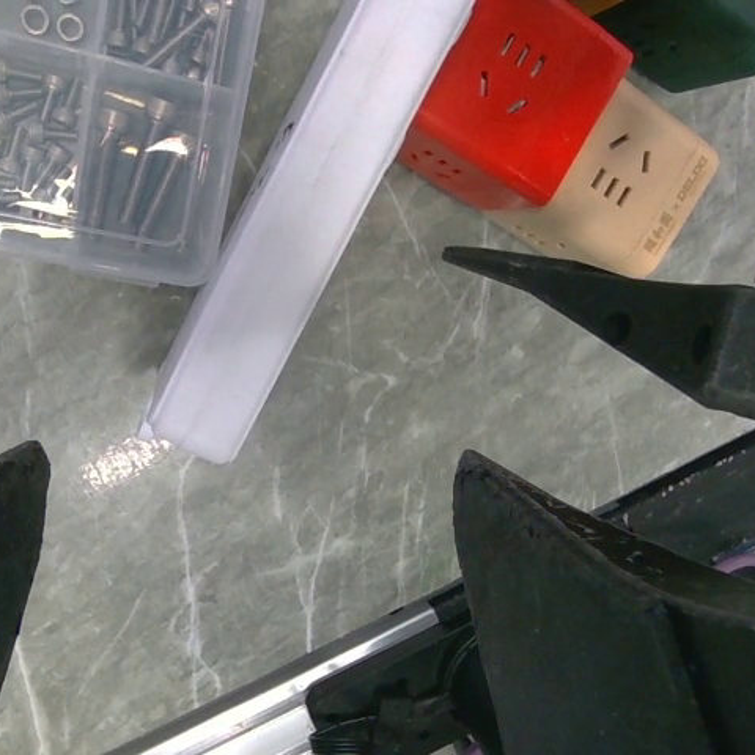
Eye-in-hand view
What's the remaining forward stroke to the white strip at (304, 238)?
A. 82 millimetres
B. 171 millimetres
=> A.
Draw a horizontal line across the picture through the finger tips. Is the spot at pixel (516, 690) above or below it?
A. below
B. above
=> A.
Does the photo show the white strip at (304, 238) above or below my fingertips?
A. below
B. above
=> B.
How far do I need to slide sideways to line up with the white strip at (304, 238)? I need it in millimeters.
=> Right 13 millimetres.
